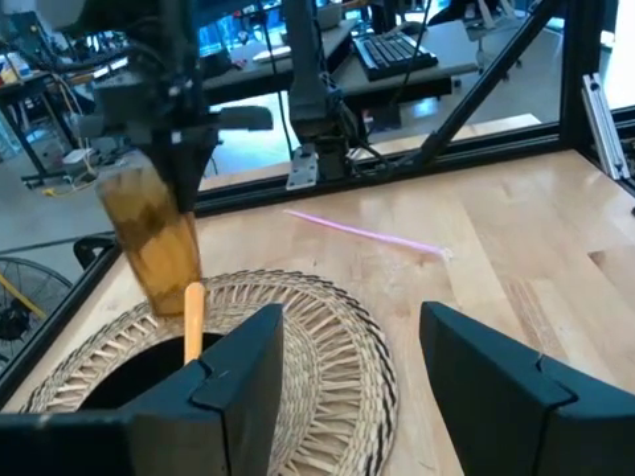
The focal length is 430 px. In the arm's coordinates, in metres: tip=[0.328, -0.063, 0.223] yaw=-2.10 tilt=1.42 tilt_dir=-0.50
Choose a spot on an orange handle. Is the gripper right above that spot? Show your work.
Orange handle: pixel (195, 291)
Going straight down, the gripper lands: below the image
Offset right in the image ~ -0.144 m
Offset up in the image ~ 0.233 m
Image right, in the arm's axes = (cos(yaw), sin(yaw)) = (cos(-2.10), sin(-2.10)) = (-0.505, -0.863)
Image up, in the arm's axes = (-sin(yaw), cos(yaw)) = (0.863, -0.505)
Move = offset right * image right + offset up * image up = -0.144 * (-0.505, -0.863) + 0.233 * (0.863, -0.505) = (0.274, 0.007) m
Goal = tip + move = (0.328, -0.063) + (0.274, 0.007) = (0.602, -0.056) m
Length of the move = sqrt(0.274**2 + 0.007**2) = 0.274 m
Lined up (within 0.02 m)? 0.274 >= 0.02, so no
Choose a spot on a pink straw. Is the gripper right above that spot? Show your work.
Pink straw: pixel (427, 249)
Going straight down, the gripper lands: below the image
Offset right in the image ~ 0.090 m
Offset up in the image ~ 0.361 m
Image right, in the arm's axes = (cos(yaw), sin(yaw)) = (cos(-2.10), sin(-2.10)) = (-0.505, -0.863)
Image up, in the arm's axes = (-sin(yaw), cos(yaw)) = (0.863, -0.505)
Move = offset right * image right + offset up * image up = 0.090 * (-0.505, -0.863) + 0.361 * (0.863, -0.505) = (0.266, -0.260) m
Goal = tip + move = (0.328, -0.063) + (0.266, -0.260) = (0.594, -0.323) m
Length of the move = sqrt(0.266**2 + (-0.260)**2) = 0.372 m
Lined up (within 0.02 m)? 0.372 >= 0.02, so no
